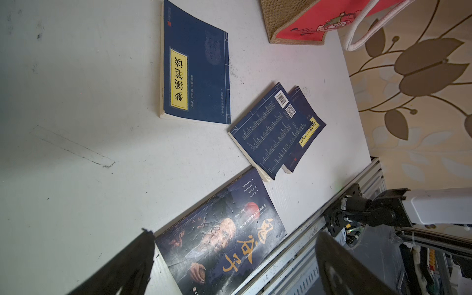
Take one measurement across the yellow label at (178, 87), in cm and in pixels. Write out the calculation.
Physical size ~ 9.3 cm
Opposite edges: (178, 52), (179, 108)
Size in the image = sqrt((179 - 178)**2 + (108 - 52)**2) = 56 px
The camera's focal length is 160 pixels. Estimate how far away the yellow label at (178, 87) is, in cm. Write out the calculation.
Distance from the camera = focal length * physical size / size in the image = 160 * 9.3 / 56 = 26.6 cm
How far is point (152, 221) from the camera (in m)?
0.248
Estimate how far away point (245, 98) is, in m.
0.360
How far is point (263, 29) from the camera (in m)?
0.412
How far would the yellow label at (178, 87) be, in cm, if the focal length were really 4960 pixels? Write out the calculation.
Distance from the camera = focal length * physical size / size in the image = 4960 * 9.3 / 56 = 823.7 cm
